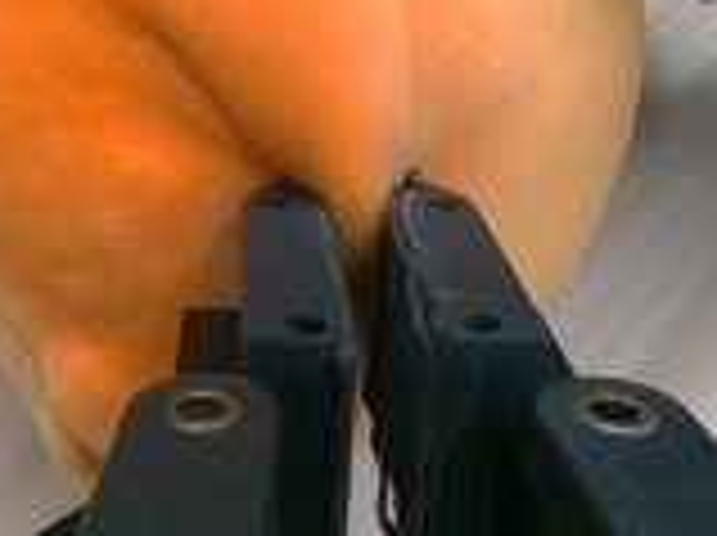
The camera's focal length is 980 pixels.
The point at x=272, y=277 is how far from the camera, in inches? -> In camera coordinates, the point at x=272, y=277 has a depth of 3.4in.
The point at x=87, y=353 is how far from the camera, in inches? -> In camera coordinates, the point at x=87, y=353 has a depth of 4.4in.
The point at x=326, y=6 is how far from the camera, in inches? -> In camera coordinates, the point at x=326, y=6 has a depth of 3.7in.
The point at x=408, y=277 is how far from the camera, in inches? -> In camera coordinates, the point at x=408, y=277 has a depth of 3.5in.
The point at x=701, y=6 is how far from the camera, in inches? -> In camera coordinates, the point at x=701, y=6 has a depth of 10.9in.
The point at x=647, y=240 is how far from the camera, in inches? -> In camera coordinates, the point at x=647, y=240 has a depth of 8.6in.
